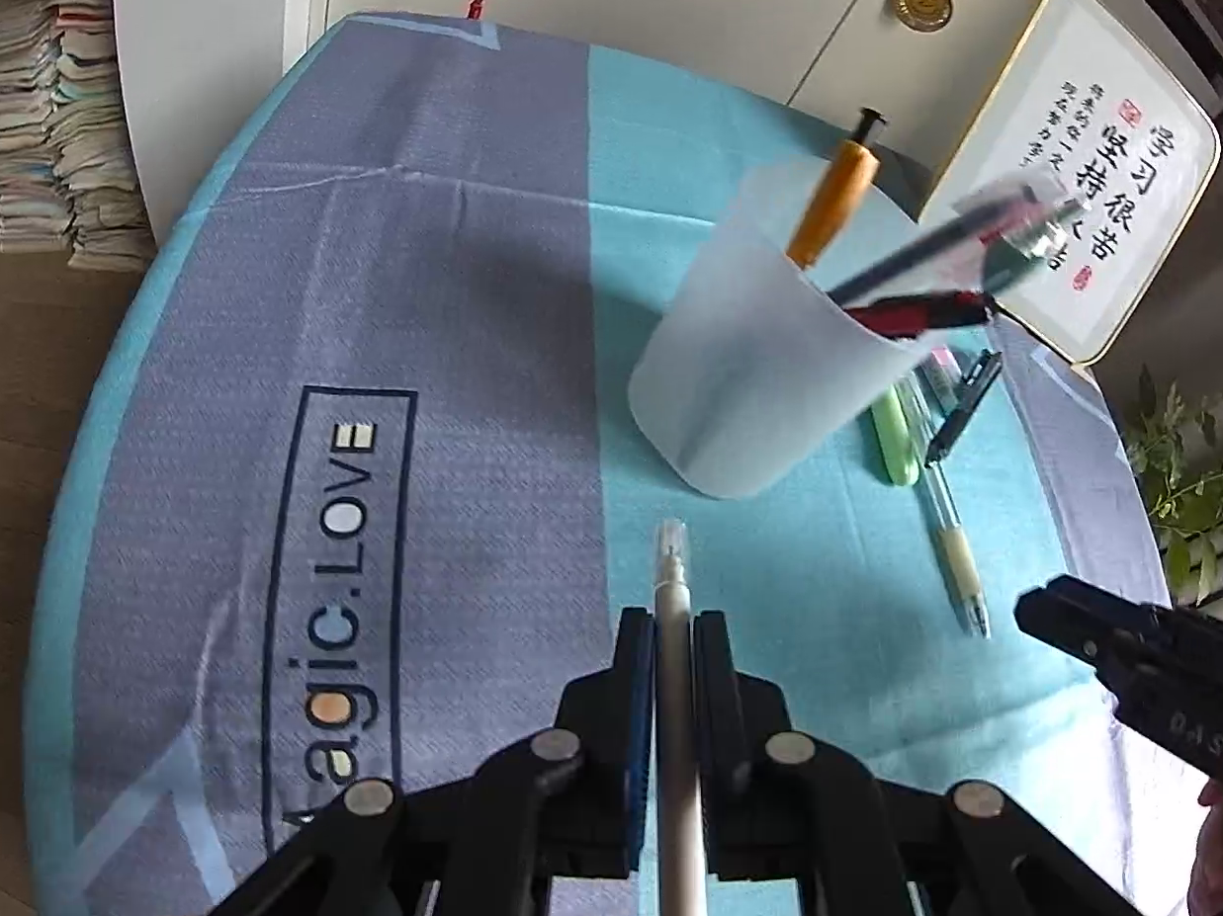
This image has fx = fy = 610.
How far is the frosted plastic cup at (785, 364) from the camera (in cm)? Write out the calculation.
Actual size ~ 6.2 cm
Edge pixels: (696, 254), (837, 428)
Size in the image = sqrt((837 - 696)**2 + (428 - 254)**2) = 224 px
Depth = focal length * actual size / size in the image = 610 * 6.2 / 224 = 16.9 cm
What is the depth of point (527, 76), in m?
0.289
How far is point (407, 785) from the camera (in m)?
0.130
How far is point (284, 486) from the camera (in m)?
0.151
